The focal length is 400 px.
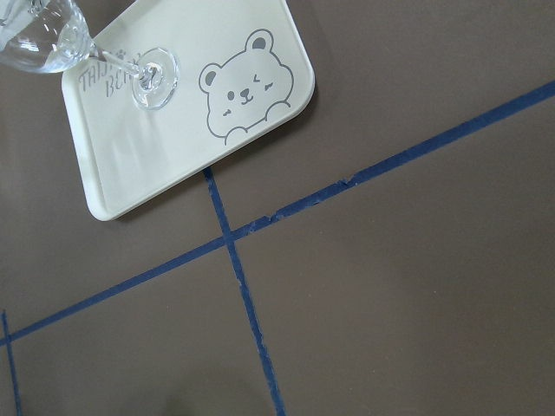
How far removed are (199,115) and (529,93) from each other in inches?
11.61

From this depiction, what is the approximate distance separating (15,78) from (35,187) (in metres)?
0.177

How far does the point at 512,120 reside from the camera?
0.948 ft

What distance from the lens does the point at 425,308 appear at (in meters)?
0.309

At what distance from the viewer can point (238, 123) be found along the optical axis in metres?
0.397

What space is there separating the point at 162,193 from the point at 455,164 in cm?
29.6

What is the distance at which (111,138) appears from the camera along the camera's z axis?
1.580ft

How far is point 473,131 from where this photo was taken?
30.1cm

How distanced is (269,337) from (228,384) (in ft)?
0.220

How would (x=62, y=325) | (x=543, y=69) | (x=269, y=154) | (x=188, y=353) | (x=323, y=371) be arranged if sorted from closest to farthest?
1. (x=543, y=69)
2. (x=323, y=371)
3. (x=269, y=154)
4. (x=188, y=353)
5. (x=62, y=325)

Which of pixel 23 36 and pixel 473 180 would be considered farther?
pixel 23 36

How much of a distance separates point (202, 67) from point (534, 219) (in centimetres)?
33.5

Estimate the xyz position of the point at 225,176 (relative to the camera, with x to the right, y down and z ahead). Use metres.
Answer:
(-0.053, -0.031, 0.403)

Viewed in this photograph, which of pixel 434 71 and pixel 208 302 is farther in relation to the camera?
pixel 208 302

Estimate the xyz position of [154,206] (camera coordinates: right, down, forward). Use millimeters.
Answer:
(-138, 0, 446)

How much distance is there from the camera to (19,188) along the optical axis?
567 mm

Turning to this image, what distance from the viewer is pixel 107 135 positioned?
486 mm

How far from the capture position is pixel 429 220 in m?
0.311

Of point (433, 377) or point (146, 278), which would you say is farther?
point (146, 278)

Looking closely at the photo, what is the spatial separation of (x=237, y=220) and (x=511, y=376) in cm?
25.6

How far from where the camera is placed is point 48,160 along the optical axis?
0.539 meters

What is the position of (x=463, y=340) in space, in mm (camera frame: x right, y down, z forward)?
(136, 99, 296)

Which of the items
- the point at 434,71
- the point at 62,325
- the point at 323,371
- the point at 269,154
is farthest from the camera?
the point at 62,325
